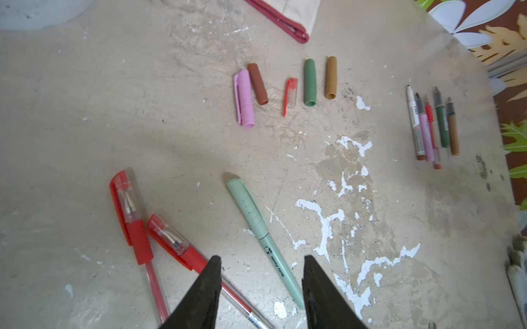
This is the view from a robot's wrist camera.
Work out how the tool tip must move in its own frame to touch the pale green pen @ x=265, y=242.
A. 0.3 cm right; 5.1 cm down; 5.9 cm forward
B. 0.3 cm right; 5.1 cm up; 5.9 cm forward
A.
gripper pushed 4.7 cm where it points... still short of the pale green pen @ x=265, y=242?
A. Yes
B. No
A.
